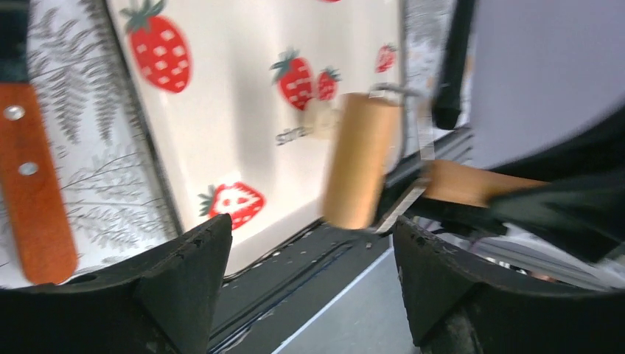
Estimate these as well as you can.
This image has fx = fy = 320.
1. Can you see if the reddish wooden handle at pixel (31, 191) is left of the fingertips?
Yes
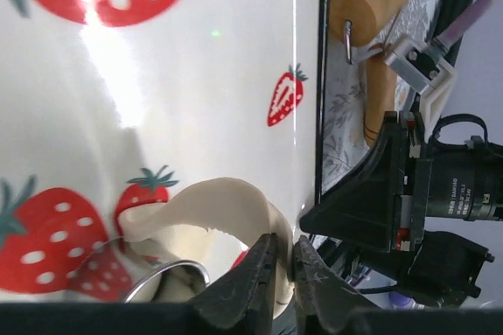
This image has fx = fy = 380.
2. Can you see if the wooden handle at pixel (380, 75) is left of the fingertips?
No
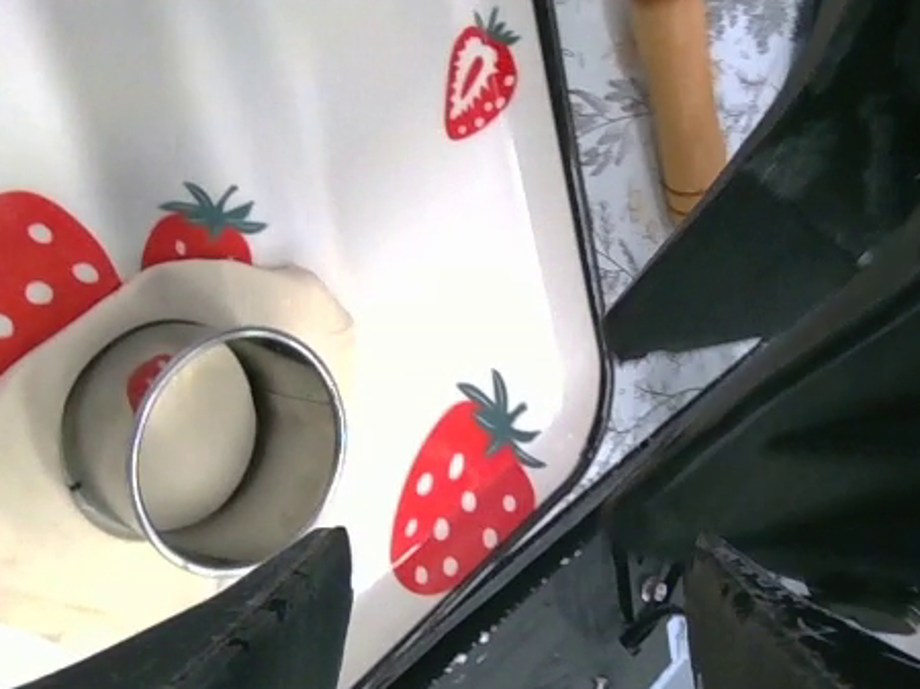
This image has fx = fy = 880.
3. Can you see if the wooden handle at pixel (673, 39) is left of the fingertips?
No
